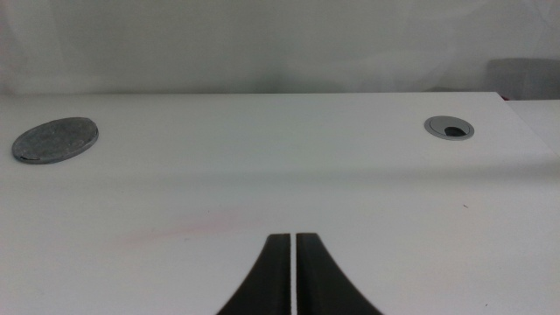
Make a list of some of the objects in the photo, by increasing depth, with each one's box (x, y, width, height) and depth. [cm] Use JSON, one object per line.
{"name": "gray round disc", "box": [12, 117, 87, 47], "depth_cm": 47.2}
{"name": "gray round disc", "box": [424, 116, 50, 25], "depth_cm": 49.6}

